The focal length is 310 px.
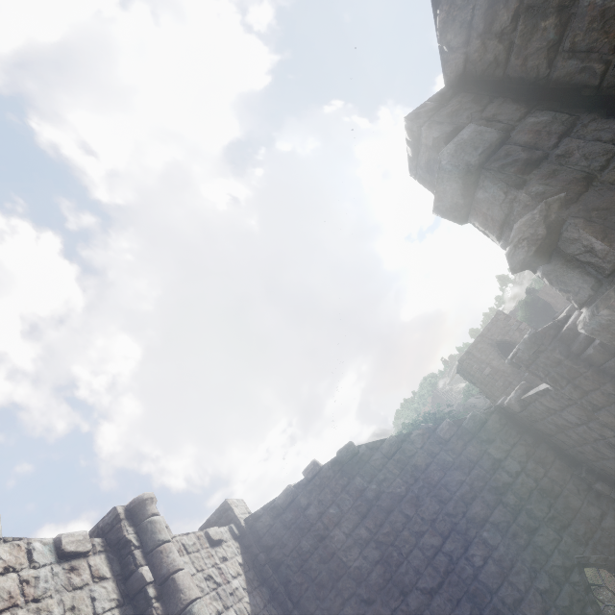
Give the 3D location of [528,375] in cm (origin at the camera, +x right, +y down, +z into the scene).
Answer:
(1690, 519, 2356)

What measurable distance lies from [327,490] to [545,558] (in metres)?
5.94

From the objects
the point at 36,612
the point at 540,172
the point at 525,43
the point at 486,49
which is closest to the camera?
the point at 540,172

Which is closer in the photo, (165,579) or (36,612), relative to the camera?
(36,612)

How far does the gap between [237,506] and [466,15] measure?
43.7 ft

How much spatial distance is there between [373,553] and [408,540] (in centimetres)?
110

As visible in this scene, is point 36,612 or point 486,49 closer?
point 486,49

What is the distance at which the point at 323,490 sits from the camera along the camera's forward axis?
33.3 feet

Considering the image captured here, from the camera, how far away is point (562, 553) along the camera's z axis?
7965mm

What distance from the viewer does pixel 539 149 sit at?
3.11 metres

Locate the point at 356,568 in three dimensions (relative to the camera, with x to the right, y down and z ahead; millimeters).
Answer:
(1401, 7530, 8875)

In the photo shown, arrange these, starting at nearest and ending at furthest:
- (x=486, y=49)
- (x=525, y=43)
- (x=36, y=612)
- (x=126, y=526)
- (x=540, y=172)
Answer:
1. (x=540, y=172)
2. (x=525, y=43)
3. (x=486, y=49)
4. (x=36, y=612)
5. (x=126, y=526)

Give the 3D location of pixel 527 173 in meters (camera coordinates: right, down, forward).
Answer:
(2.13, -1.30, 2.98)

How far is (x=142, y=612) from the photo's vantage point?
5297 mm

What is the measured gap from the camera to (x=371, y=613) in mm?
8289

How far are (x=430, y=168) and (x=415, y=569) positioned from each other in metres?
10.2

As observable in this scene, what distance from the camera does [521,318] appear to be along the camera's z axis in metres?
73.6

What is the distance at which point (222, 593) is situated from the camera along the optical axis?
289 inches

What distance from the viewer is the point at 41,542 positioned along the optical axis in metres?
4.99

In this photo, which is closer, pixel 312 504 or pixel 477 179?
pixel 477 179

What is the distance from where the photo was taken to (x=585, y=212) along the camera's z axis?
2.58 m

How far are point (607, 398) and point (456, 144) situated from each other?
5.65 meters

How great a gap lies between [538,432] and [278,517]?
859cm
